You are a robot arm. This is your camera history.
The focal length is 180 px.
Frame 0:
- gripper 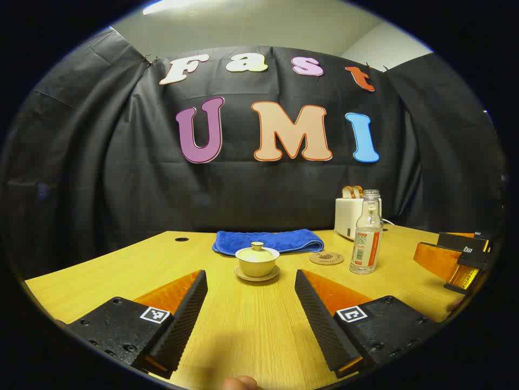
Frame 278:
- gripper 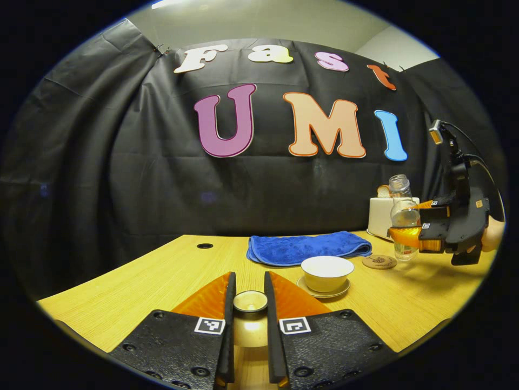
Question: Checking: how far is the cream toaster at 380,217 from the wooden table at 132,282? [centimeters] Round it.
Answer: 76

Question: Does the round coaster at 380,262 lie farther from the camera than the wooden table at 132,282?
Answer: yes

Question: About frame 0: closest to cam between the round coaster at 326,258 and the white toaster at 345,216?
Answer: round coaster

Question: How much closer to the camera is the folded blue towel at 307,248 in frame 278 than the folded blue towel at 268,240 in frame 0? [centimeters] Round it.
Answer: 9

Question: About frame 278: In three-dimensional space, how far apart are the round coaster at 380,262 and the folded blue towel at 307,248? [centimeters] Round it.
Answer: 19

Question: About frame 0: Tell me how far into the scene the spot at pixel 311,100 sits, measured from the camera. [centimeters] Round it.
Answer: 71

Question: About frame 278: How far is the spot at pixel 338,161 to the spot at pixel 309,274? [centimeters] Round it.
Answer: 55

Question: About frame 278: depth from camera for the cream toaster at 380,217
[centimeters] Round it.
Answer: 52

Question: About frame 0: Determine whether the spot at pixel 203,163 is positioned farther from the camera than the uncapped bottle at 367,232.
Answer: yes

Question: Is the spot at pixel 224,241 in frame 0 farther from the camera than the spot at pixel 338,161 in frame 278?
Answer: no

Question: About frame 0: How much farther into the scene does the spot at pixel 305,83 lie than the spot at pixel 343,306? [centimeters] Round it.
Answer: 64

